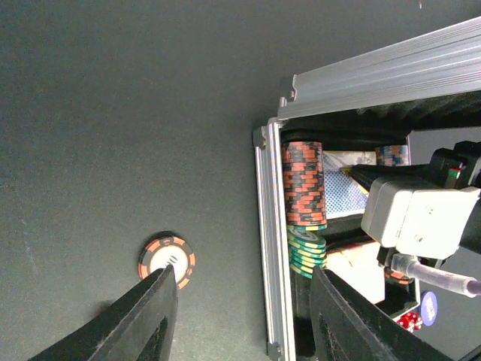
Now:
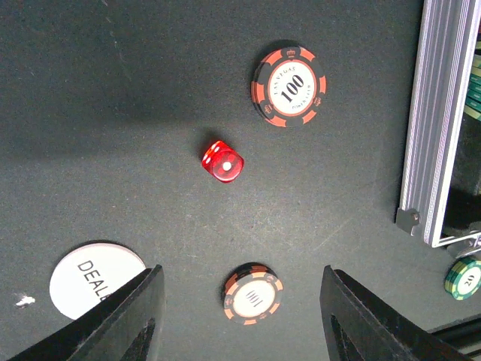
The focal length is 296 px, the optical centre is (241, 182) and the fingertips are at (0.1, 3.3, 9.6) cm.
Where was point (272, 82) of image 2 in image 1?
[153, 263]
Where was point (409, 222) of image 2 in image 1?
[275, 355]
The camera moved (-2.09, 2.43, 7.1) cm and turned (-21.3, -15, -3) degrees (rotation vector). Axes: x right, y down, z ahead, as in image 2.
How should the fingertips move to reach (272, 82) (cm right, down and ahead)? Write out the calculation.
Same point in image 1: (153, 263)
Lens distortion: small
Without the rotation = (153, 263) rotated by (21.3, 15, 3) degrees = (234, 147)
Disparity in y = 147 − 82 = 65 px
Pixels from centre = 147 − 182 = -35 px
Depth = (focal length × move down − pixels from centre × move ahead) / disparity = (296 × 2.43 − (-35) × 7.1) / 65 = (719.28 − (-248.5)) / 65 = 967.78 / 65 = 14.9 cm
Right of the camera = (x − centre x) × depth / focal length = (272 − 241) × 14.9 / 296 = 1.6 cm
Down from the camera = (y − centre y) × depth / focal length = (82 − 182) × 14.9 / 296 = -5.0 cm
From the fingertips = (right, down, depth) − fingertips = (1.6, -5.0, 14.9) − (0.1, 3.3, 9.6) = (1.5, -8.3, 5.3) cm
Would the fingertips close on that exact spot? no
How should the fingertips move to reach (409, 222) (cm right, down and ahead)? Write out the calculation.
Same point in image 1: (275, 355)
Lens distortion: small
Without the rotation = (275, 355) rotated by (21.3, 15, 3) degrees = (342, 237)
Disparity in x = 342 − 409 = -67 px
Pixels from centre = 342 − 241 = 101 px
Depth = (focal length × move right − pixels from centre × move ahead) / disparity = (296 × (-2.09) − 101 × 7.1) / (-67) = (-618.64 − 717.1) / (-67) = -1335.74 / (-67) = 19.9 cm
Right of the camera ≈ 11.4 cm
Down from the camera ≈ 2.8 cm
From the fingertips = (right, down, depth) − fingertips = (11.4, 2.8, 19.9) − (0.1, 3.3, 9.6) = (11.3, -0.5, 10.3) cm
Would the fingertips close on that exact spot? no
